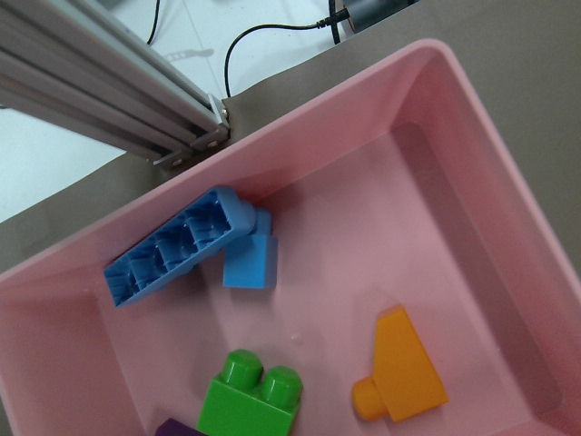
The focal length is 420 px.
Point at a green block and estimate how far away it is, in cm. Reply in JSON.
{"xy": [242, 406], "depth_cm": 29.8}
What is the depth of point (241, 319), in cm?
33.0
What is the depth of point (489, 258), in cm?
29.1
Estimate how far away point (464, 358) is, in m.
0.291
